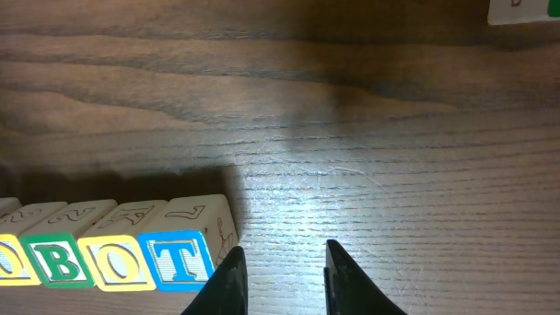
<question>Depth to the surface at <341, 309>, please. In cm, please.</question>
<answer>7.1 cm.</answer>
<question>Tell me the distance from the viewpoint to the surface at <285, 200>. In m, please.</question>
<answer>0.138 m.</answer>
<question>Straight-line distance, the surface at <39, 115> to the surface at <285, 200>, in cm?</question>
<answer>12.6 cm.</answer>
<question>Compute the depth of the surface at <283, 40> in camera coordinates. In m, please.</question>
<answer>0.114 m.</answer>
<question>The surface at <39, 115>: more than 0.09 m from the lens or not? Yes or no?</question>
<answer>Yes.</answer>
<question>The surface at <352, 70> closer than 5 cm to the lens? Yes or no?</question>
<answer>No.</answer>
